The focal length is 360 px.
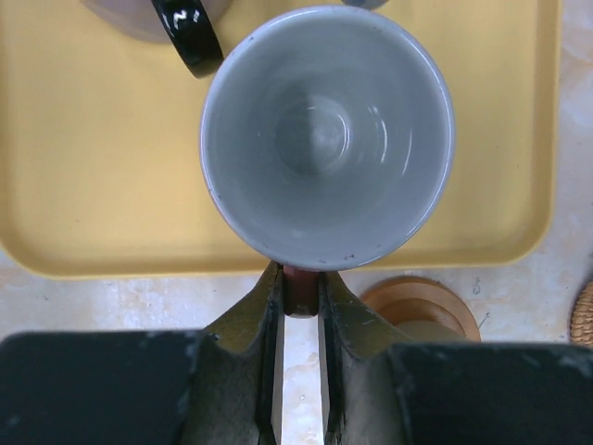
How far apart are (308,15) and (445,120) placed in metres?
0.04

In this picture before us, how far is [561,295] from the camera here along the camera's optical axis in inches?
8.95

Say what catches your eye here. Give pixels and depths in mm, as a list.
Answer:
- yellow tray (94, 184): 196 mm
- small cup (327, 139): 131 mm

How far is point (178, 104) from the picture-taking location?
0.20 m

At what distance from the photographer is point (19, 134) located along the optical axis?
0.19 m

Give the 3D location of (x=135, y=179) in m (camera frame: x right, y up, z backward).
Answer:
(-0.091, 0.024, -0.198)

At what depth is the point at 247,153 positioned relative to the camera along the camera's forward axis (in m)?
0.11

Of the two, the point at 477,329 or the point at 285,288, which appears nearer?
the point at 285,288

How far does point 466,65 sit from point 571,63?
68mm

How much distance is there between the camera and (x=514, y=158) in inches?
8.46

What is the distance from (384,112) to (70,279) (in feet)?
0.62

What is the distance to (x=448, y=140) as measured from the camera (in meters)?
0.10

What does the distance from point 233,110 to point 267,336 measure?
2.39 inches

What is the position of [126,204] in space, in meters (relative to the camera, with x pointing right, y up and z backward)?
(-0.096, 0.010, -0.198)

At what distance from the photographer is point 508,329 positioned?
0.741ft

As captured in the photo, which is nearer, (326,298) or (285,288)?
(326,298)

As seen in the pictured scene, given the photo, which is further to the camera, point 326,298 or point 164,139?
point 164,139

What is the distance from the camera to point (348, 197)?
12.2 cm
